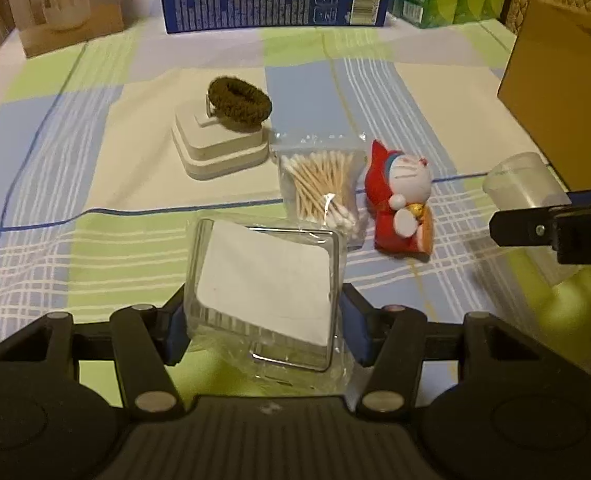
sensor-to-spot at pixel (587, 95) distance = 25 cm.
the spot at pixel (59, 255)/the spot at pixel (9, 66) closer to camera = The spot at pixel (59, 255).
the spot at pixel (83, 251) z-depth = 22 cm.
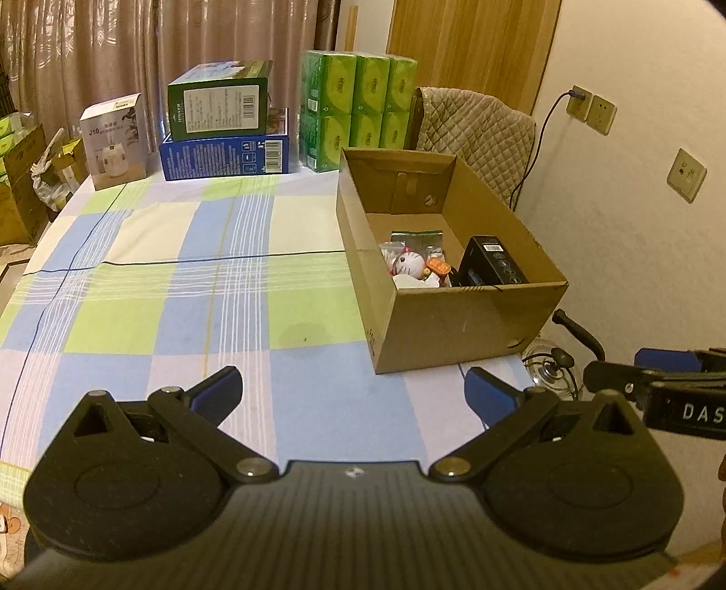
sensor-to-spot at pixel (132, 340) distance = 36 cm.
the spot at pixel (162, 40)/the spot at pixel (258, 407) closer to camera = The spot at pixel (258, 407).
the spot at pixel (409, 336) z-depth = 33 cm.
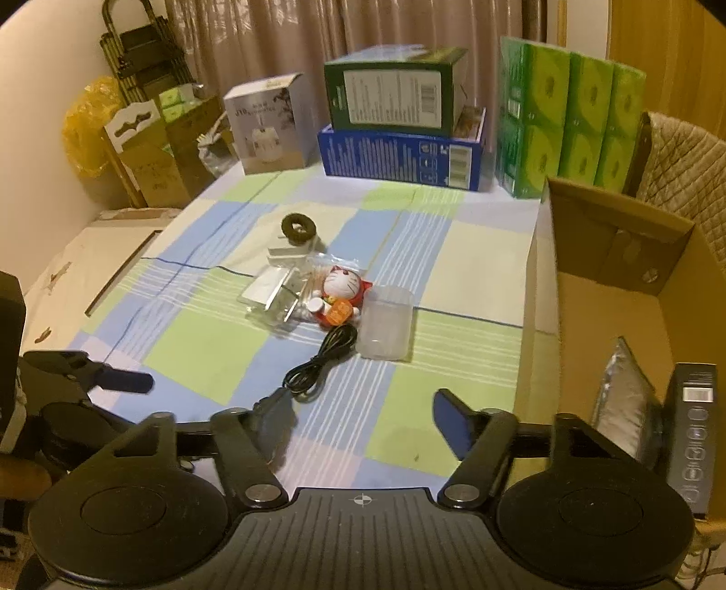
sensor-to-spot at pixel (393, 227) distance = 47 cm.
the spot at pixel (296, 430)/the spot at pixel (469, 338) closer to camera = The spot at pixel (296, 430).
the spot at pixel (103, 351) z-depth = 37 cm.
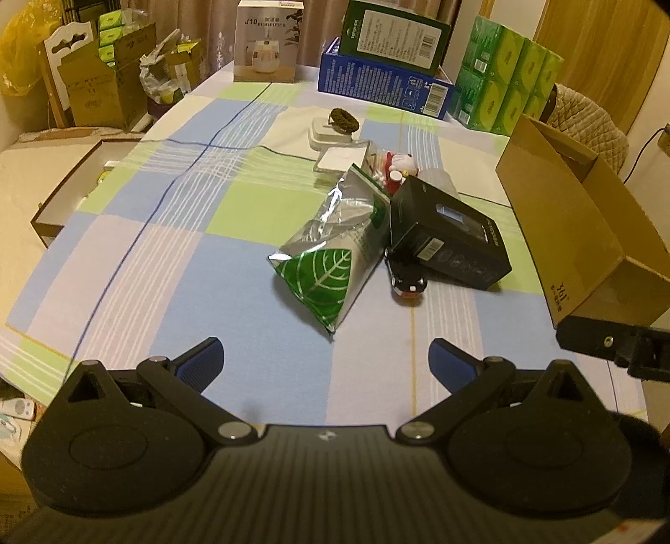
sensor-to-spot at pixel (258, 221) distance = 33 cm.
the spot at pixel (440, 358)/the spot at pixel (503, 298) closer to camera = The spot at pixel (440, 358).
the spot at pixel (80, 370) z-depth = 7 cm.
